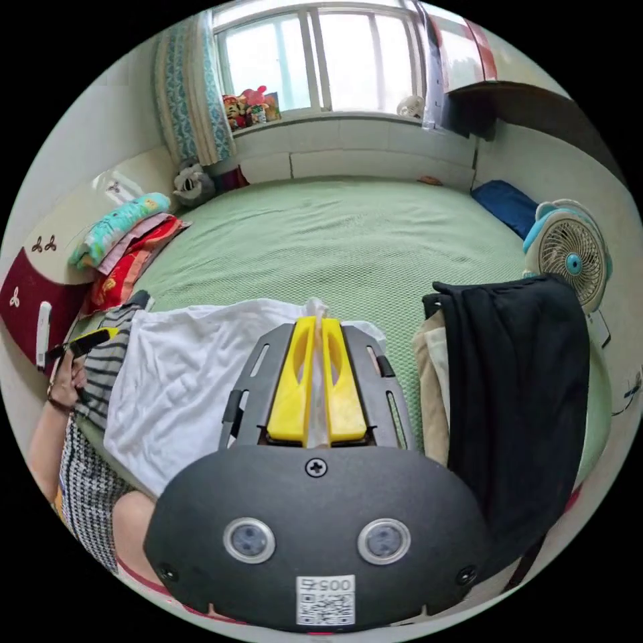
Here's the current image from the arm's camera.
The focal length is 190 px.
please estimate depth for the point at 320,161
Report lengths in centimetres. roughly 92 cm
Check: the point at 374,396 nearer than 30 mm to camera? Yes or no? no
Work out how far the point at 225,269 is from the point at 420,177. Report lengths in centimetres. roughly 130 cm
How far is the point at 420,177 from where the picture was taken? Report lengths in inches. roughly 36 in
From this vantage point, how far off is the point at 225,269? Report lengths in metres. roughly 0.41 m
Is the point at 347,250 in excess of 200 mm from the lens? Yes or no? yes
